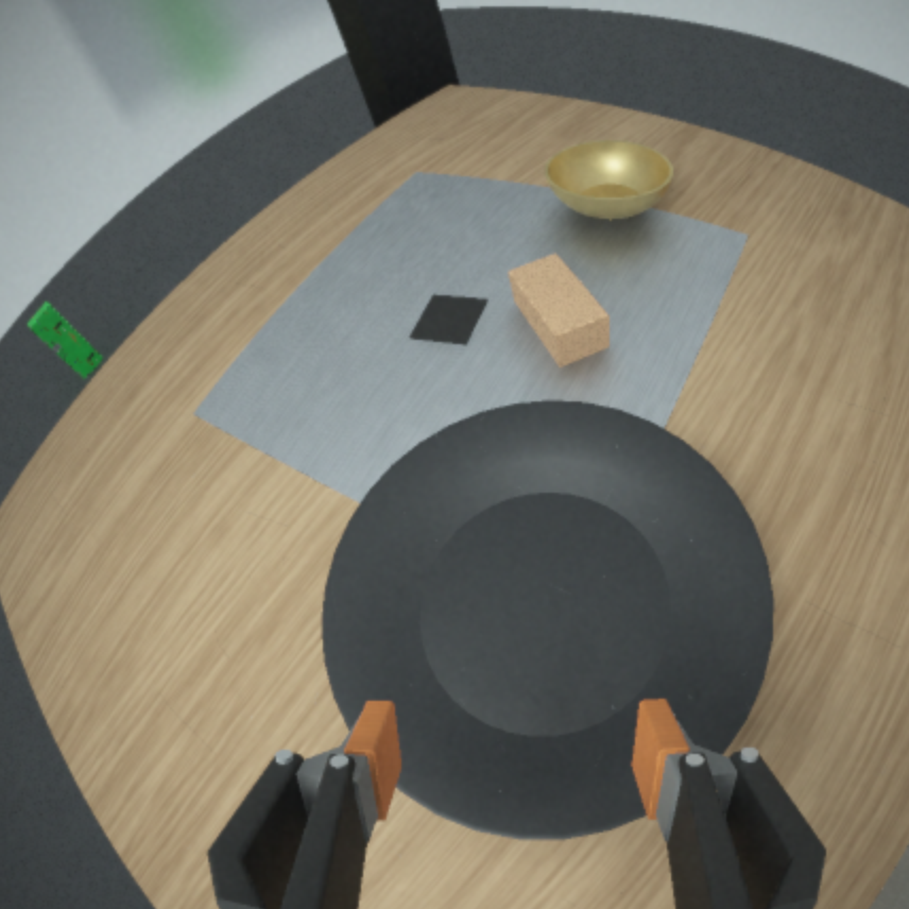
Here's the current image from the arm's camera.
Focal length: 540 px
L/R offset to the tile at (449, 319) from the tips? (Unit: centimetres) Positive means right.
-4.9
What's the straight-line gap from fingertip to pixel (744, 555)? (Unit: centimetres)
15.9
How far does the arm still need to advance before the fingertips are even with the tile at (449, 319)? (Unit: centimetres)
25.9
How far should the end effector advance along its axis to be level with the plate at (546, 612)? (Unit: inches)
4.8
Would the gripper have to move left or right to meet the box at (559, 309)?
right
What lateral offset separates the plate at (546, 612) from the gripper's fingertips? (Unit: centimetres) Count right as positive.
1.6
